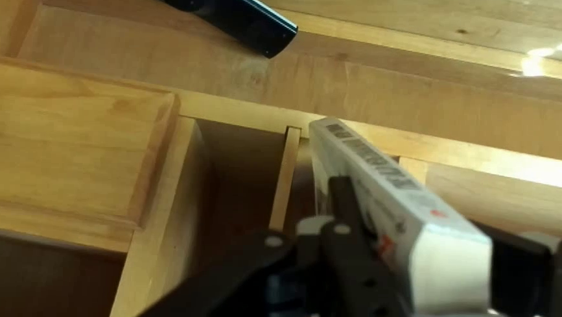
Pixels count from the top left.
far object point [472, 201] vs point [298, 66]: Point [298, 66].
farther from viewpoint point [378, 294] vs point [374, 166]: Point [374, 166].
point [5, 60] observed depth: 28.8 cm.
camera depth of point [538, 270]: 11.5 cm.
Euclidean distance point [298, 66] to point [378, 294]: 39.8 cm.
